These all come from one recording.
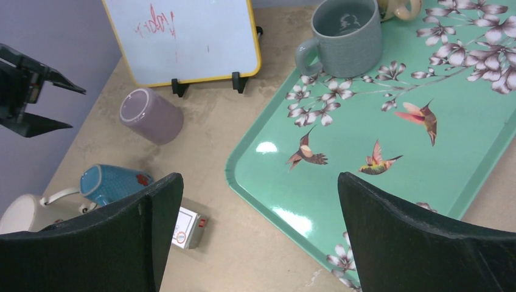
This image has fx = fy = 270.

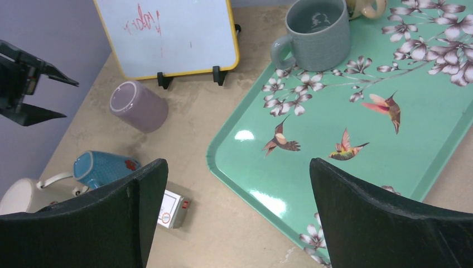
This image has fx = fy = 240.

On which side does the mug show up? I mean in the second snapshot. left
